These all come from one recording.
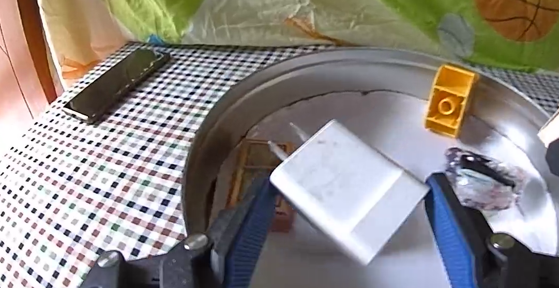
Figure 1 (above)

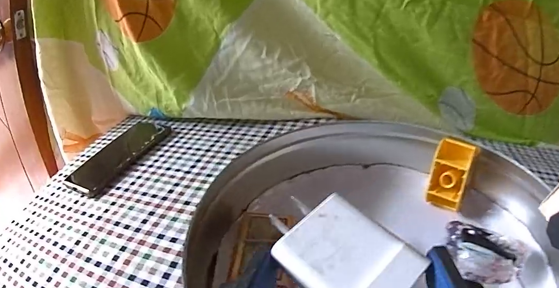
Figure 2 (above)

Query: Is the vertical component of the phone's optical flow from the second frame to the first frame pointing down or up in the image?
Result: Up
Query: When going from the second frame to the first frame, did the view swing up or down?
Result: Down
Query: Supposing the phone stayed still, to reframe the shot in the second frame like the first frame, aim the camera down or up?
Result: Down
